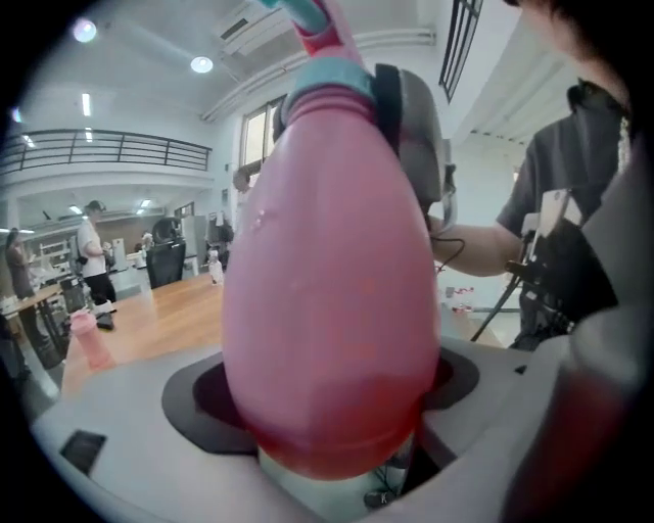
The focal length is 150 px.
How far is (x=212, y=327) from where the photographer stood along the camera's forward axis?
1.188 ft

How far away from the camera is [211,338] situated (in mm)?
319
